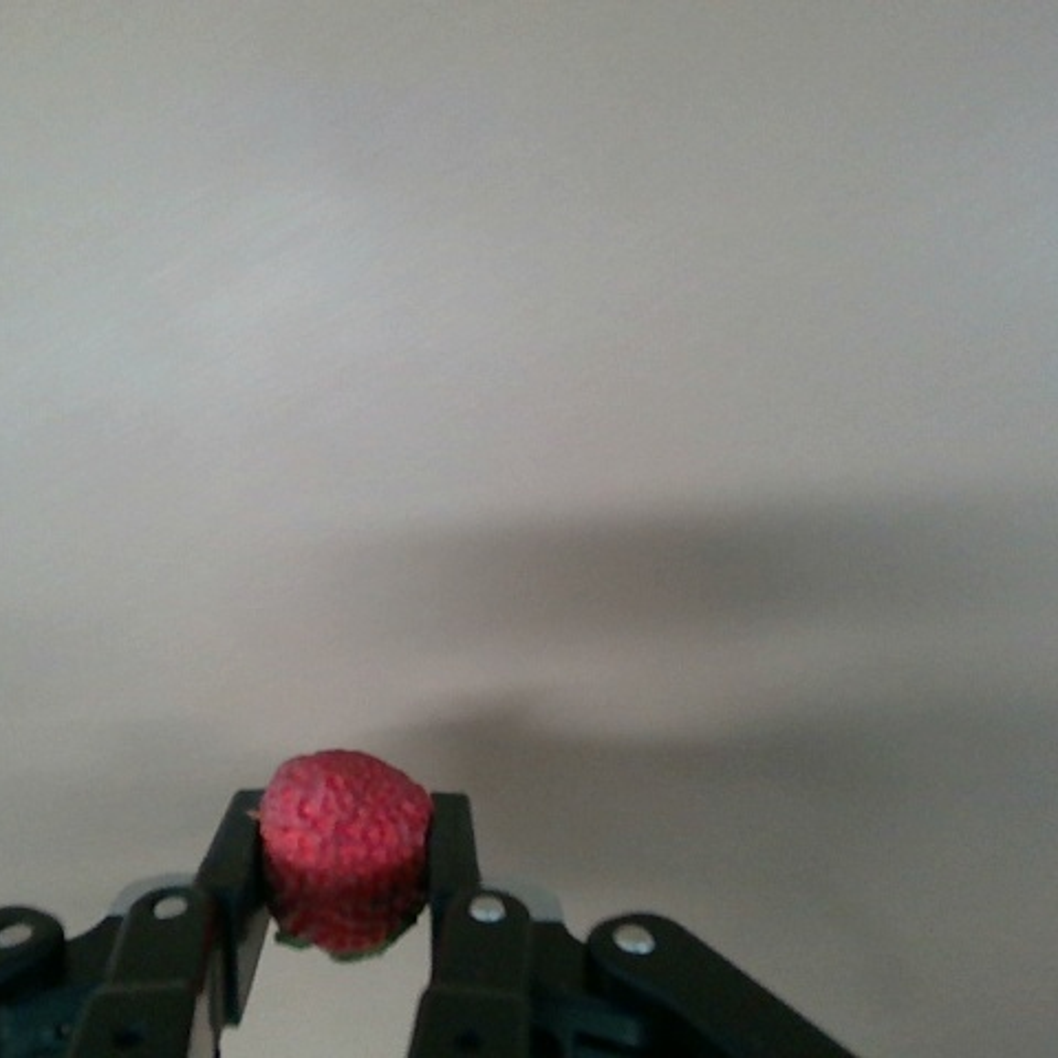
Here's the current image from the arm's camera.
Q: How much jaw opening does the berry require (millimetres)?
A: 26 mm
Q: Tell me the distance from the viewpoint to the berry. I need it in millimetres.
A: 134 mm
